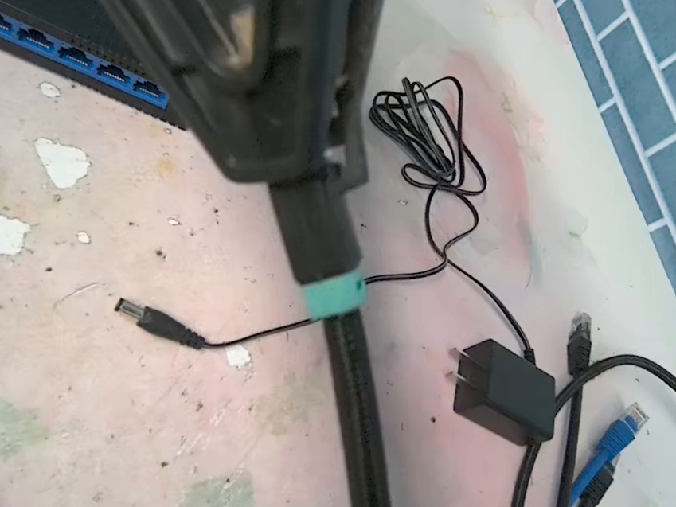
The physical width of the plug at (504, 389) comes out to 4.0 cm.
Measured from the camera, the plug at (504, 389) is 27.4 cm away.
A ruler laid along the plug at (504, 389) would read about 5.6 cm.
